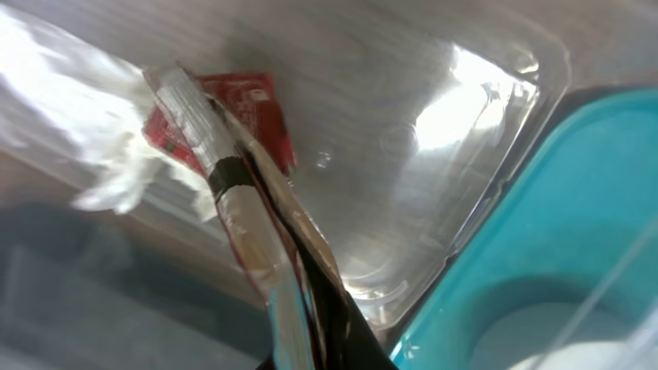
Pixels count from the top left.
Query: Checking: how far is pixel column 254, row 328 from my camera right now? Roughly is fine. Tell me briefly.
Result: Depth: 24 cm.
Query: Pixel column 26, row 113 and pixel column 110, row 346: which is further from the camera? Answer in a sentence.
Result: Pixel column 110, row 346 is farther.
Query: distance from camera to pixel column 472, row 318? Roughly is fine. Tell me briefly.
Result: Estimated at 21 cm.
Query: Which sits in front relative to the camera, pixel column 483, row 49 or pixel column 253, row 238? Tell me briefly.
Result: Looks like pixel column 253, row 238.
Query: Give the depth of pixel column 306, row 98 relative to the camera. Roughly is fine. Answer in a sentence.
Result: Pixel column 306, row 98 sits about 18 cm away.
